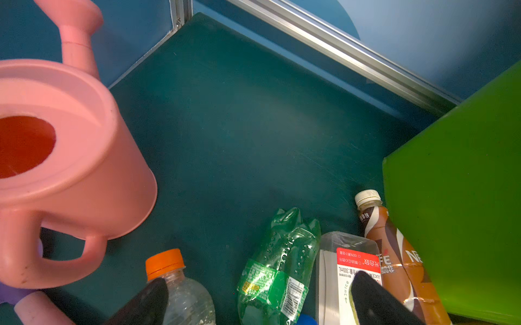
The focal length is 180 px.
> Suppose the red-labelled juice bottle at pixel (x=346, y=270) and a cup placed at the exact middle of the image trade positions. Which way does the cup travel, left or right?
right
> A person stands opposite the camera, facing it. Is 'reach right from the red-labelled juice bottle at pixel (x=346, y=270)' the right advice for getting the orange-capped bottle at pixel (x=180, y=290)?
yes
> If the wrist rolled 180 degrees so the camera is upside down, would the orange-capped bottle at pixel (x=180, y=290) show up to the right or left of the crushed green bottle at pixel (x=281, y=261)?
right
